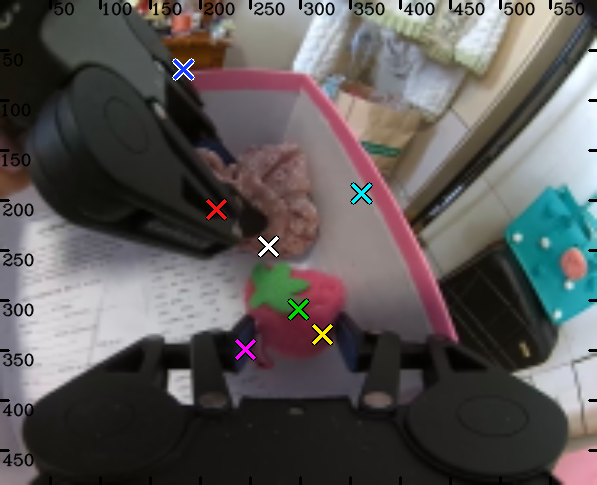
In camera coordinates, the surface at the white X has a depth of eighteen centimetres.
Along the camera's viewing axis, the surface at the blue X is seventy-three centimetres out.
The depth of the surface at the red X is nine centimetres.
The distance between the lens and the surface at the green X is twelve centimetres.
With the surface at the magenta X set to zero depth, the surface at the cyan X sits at three centimetres.
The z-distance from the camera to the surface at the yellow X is twelve centimetres.
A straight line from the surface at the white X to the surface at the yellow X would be seven centimetres long.
